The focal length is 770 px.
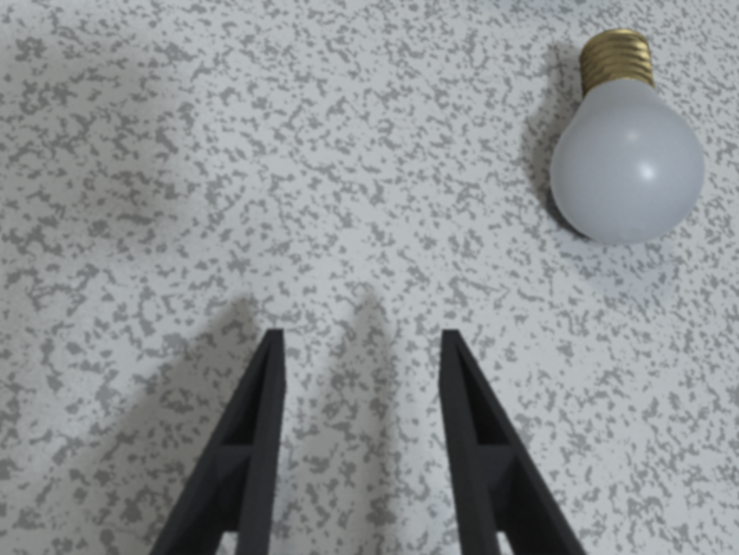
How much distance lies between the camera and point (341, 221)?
0.528 feet

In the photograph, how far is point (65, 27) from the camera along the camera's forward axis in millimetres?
157

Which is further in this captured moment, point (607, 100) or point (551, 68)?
point (551, 68)

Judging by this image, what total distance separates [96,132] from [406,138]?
6.8 centimetres

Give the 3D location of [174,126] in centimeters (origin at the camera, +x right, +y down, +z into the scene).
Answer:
(-4.0, -3.1, 15.6)

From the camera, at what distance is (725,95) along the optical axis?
0.229m

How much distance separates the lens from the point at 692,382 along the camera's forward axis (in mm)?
176

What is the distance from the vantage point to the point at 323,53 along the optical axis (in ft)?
0.589

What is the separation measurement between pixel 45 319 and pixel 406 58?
0.106m

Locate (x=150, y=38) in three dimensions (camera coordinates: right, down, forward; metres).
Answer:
(-0.047, -0.051, 0.164)

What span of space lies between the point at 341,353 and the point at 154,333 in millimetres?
35

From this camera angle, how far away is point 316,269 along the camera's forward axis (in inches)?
6.05

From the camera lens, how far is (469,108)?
188 millimetres

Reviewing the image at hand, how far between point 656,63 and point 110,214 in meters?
0.162

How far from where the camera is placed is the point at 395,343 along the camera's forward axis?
153mm

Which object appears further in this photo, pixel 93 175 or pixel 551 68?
pixel 551 68
